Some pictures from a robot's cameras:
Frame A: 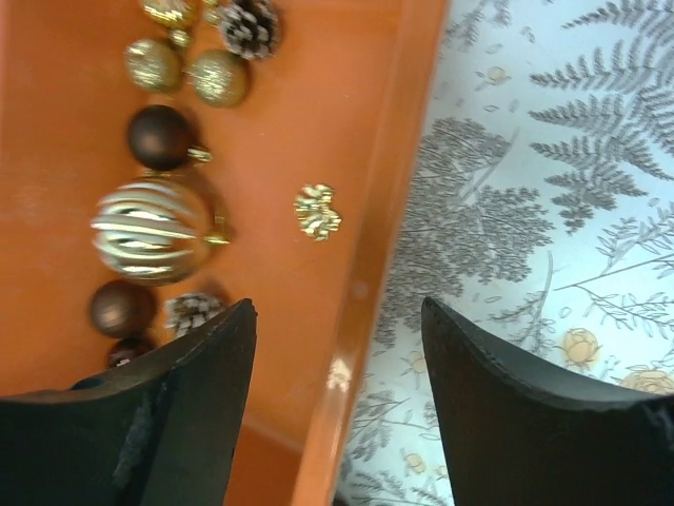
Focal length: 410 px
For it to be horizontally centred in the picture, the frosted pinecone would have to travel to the right.
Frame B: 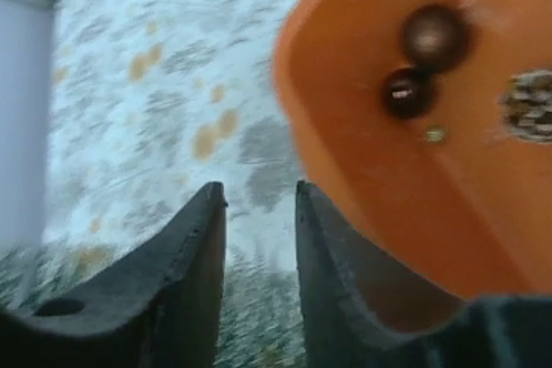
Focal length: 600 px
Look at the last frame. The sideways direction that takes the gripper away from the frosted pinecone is left.
